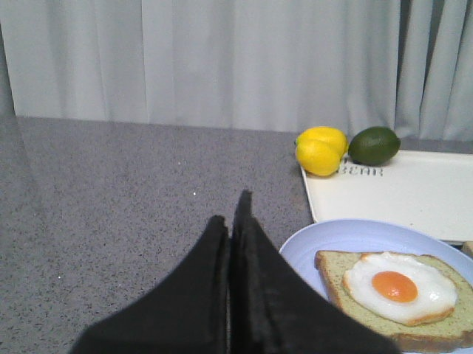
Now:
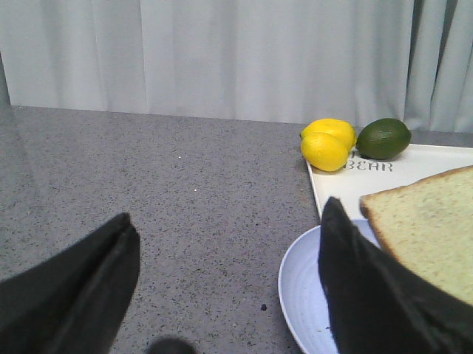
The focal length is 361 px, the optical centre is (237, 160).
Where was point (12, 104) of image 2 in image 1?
[17, 114]
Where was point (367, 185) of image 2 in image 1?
[359, 189]
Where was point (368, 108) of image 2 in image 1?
[360, 117]
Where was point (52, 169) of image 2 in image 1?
[57, 174]
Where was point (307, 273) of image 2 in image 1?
[301, 268]
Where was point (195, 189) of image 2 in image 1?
[194, 193]
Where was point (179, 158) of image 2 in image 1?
[179, 164]
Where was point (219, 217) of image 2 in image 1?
hidden
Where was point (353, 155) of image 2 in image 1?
[345, 161]
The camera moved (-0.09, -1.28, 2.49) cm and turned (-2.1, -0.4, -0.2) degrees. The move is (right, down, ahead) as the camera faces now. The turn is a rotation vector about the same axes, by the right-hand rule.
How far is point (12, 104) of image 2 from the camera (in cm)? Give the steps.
Same point in image 1: (17, 114)
Lens distortion: small
With the camera's turn undone = (17, 114) rotated by (2.1, 0.4, 0.2) degrees = (19, 100)
Disparity in x = 19 − 12 = 7 px, too small to triangulate
Depth by eye ≈ 77.3 cm
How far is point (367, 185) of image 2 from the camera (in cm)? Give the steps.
Same point in image 1: (359, 189)
Lens distortion: small
With the camera's turn undone = (359, 189) rotated by (2.1, 0.4, 0.2) degrees = (361, 176)
Disparity in y = 176 − 185 = -9 px, too small to triangulate
Depth by eye ≈ 55.0 cm
